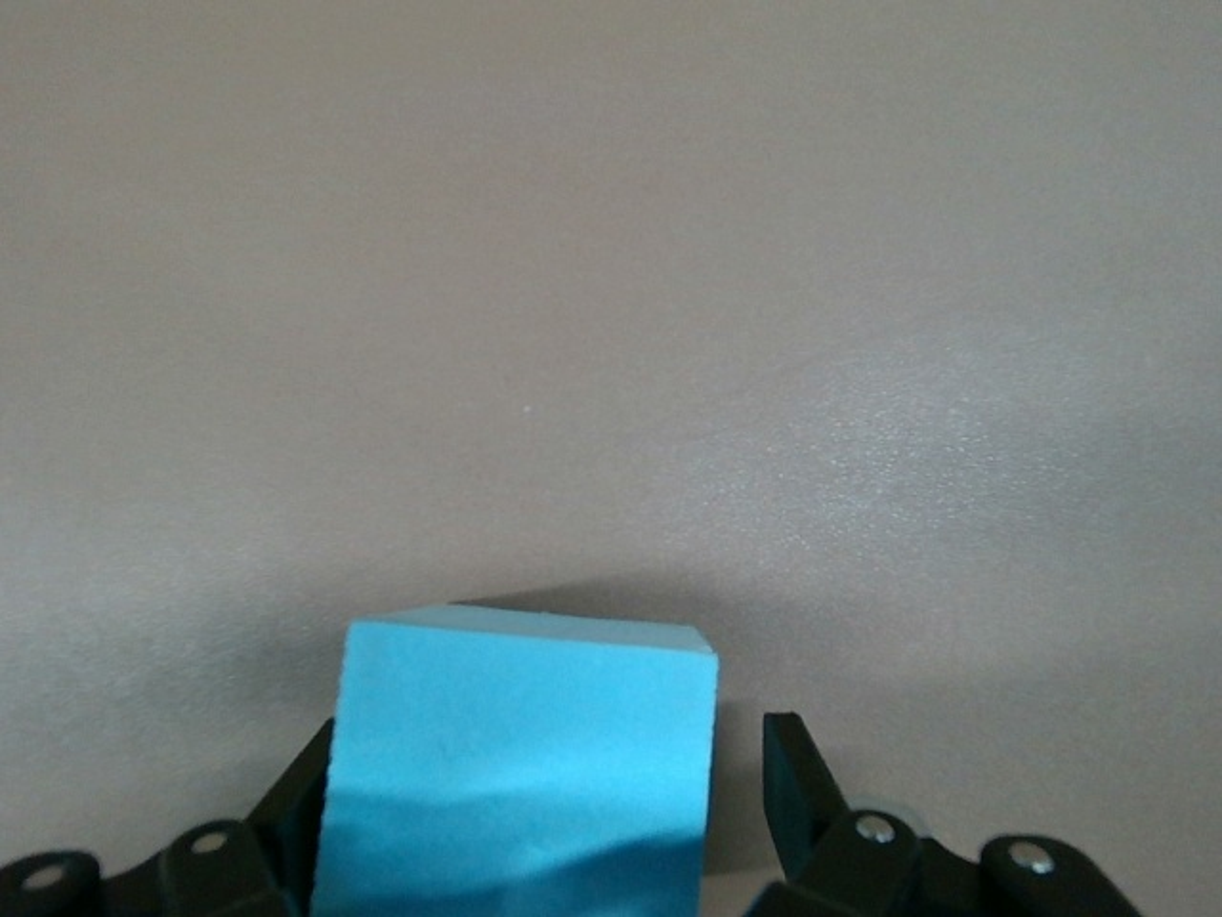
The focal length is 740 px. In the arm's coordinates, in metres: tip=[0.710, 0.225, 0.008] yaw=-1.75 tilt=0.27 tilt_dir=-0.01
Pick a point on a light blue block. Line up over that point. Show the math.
Light blue block: pixel (524, 755)
Spot straight below the gripper: (566, 730)
Offset right in the picture: about -0.001 m
Offset up in the picture: about 0.007 m, ignoring height (the point only appears below the landing spot because of the viewpoint)
Picture right, in the arm's axes = (cos(yaw), sin(yaw)) = (cos(-1.75), sin(-1.75)) = (-0.178, -0.984)
Picture up, in the arm's axes = (-sin(yaw), cos(yaw)) = (0.984, -0.178)
Move = offset right * picture right + offset up * picture up = -0.001 * (-0.178, -0.984) + 0.007 * (0.984, -0.178) = (0.007, 0.000) m
Goal = tip + move = (0.710, 0.225) + (0.007, 0.000) = (0.717, 0.225) m
Distance to move = sqrt(0.007^2 + 0.000^2) = 0.007 m
Lined up before the move (within 0.02 m)? 0.007 < 0.02, so yes
